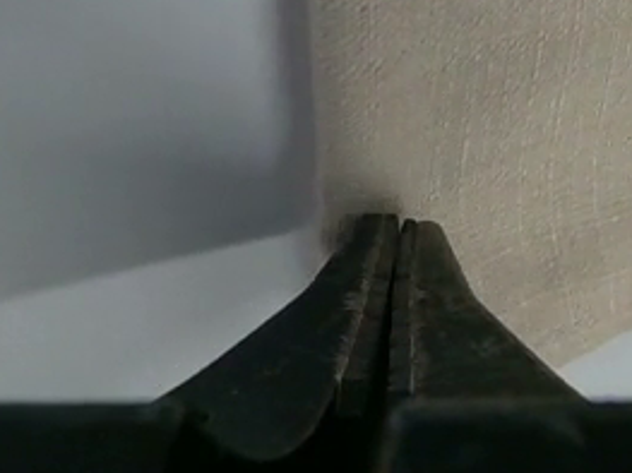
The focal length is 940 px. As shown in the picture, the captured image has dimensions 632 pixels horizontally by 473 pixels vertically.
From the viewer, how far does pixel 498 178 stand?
0.153 m

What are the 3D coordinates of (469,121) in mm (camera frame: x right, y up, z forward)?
(24, 18, 142)

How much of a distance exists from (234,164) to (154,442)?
0.347ft

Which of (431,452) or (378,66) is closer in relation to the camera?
(431,452)

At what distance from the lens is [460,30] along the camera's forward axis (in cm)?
12.9

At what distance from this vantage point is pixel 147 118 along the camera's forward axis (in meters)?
0.131

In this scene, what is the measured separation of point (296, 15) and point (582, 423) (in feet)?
0.324

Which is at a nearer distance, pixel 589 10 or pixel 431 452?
pixel 431 452

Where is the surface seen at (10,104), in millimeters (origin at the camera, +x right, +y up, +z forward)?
(-38, 17, 123)

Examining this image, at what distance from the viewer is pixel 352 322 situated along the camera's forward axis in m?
0.100

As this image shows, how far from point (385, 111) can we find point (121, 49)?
3.8 cm

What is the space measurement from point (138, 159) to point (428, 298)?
5.1 centimetres

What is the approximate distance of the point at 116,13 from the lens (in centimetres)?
11.8

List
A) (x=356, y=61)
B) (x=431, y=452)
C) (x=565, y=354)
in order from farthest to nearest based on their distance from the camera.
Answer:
(x=565, y=354), (x=356, y=61), (x=431, y=452)

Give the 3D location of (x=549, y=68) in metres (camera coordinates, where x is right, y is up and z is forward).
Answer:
(0.036, 0.026, 0.140)

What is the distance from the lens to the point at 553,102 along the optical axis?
5.72 inches

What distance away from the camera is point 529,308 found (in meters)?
0.183

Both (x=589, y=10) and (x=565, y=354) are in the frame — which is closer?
(x=589, y=10)

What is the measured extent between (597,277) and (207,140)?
0.089 m

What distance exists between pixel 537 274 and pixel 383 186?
46mm

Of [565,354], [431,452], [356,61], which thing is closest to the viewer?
[431,452]

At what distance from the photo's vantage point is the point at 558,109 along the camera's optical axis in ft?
0.483

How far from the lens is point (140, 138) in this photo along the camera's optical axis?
13.2 centimetres
